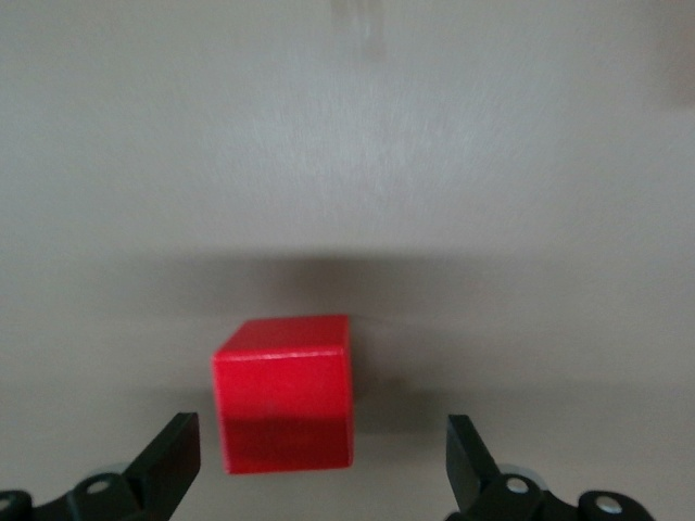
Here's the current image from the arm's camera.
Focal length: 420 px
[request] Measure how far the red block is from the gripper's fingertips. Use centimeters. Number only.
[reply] 3.5
